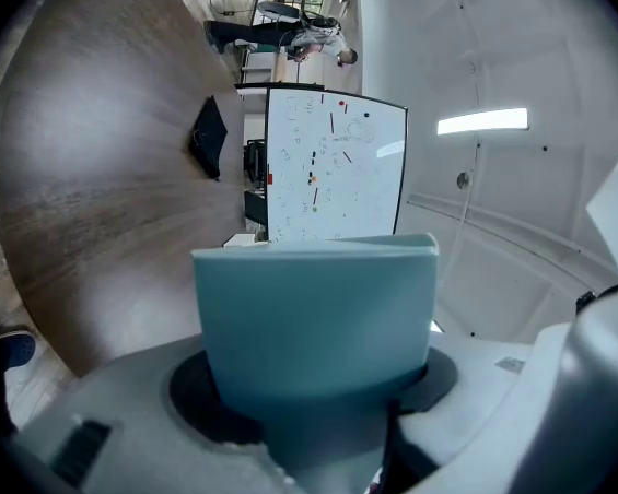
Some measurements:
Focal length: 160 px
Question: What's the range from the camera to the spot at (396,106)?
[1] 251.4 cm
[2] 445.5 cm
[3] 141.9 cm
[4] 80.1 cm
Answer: 4

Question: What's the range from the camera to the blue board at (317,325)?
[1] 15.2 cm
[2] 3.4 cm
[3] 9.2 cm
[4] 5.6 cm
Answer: 4

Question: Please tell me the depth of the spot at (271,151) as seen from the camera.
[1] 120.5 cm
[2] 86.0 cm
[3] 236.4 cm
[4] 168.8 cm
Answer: 2

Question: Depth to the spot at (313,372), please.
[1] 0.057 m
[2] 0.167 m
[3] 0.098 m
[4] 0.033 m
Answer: 1

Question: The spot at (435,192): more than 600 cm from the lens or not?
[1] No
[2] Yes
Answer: 1

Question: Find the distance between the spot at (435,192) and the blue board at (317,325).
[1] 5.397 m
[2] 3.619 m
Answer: 2

